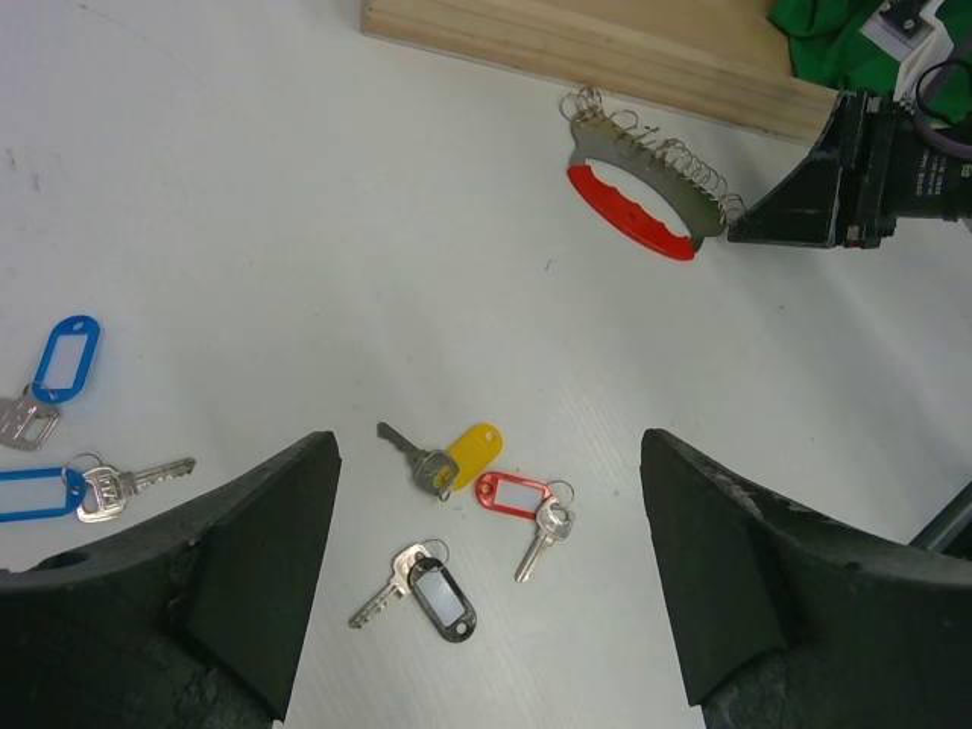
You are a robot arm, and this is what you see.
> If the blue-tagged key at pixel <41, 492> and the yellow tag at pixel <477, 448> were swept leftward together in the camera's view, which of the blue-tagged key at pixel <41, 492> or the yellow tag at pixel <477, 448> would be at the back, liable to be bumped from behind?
The yellow tag
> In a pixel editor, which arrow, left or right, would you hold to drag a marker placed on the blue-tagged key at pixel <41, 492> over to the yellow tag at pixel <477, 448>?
Right
